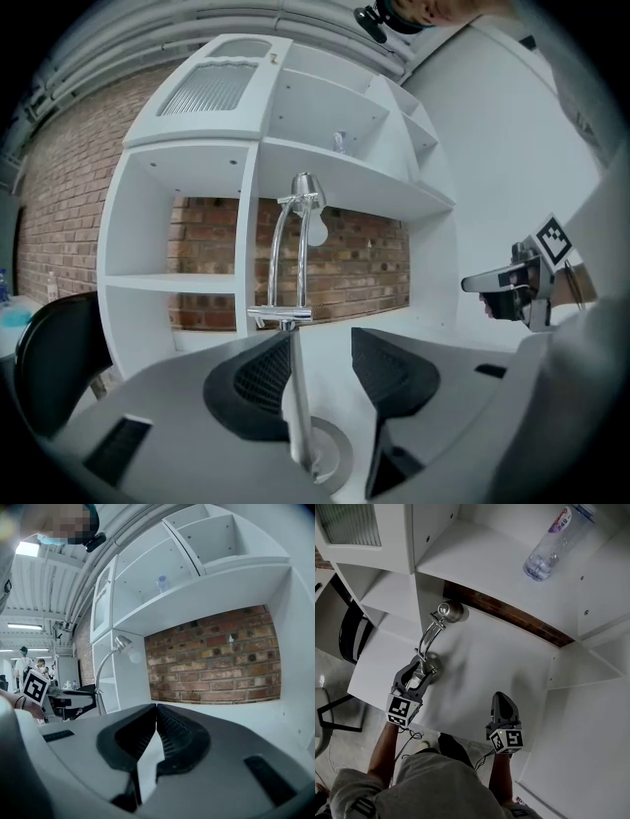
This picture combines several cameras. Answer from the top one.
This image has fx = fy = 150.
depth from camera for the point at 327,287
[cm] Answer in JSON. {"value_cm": 56.7}
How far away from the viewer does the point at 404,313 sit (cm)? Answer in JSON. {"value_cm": 61.1}
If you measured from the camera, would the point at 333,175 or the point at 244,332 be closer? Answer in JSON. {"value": "point at 244,332"}
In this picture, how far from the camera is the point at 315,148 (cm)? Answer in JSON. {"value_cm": 25.2}
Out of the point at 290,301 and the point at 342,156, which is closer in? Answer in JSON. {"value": "point at 342,156"}
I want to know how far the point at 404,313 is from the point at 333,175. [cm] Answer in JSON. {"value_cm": 65.9}
